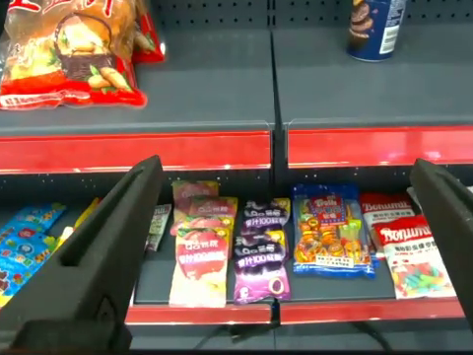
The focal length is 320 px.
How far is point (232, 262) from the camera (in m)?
0.657
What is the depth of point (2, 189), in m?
0.871
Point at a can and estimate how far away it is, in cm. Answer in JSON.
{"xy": [367, 24], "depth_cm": 40.1}
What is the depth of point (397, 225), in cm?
67.7
